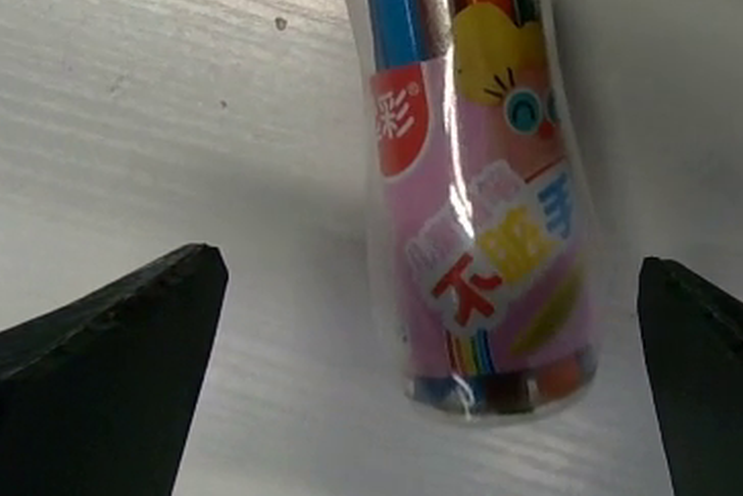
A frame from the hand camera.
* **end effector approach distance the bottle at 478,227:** 0.7cm
